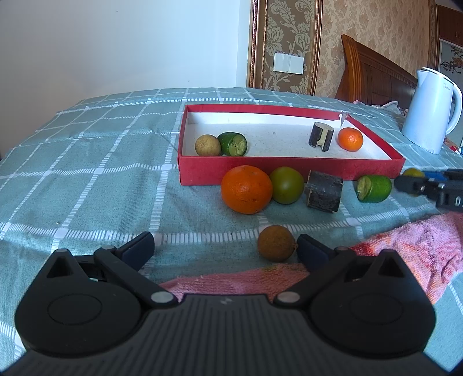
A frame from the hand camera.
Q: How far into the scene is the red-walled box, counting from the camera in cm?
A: It's 33.5 cm away.
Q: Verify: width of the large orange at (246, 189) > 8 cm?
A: No.
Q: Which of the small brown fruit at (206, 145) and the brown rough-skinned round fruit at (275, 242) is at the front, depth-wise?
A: The brown rough-skinned round fruit, I think.
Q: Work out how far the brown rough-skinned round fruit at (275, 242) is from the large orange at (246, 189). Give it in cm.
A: Just about 4.9 cm.
